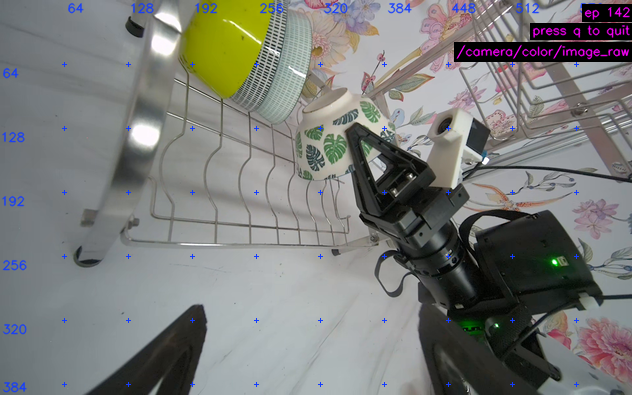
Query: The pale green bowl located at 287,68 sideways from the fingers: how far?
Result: 21 millimetres to the left
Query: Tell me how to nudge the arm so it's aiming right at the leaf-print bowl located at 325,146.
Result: 15 millimetres to the right, 27 millimetres up
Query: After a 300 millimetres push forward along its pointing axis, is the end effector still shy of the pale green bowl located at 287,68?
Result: No
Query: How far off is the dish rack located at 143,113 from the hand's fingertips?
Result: 102 millimetres
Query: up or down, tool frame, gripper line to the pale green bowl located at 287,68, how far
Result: 91 millimetres up
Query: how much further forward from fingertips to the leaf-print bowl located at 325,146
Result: 152 millimetres
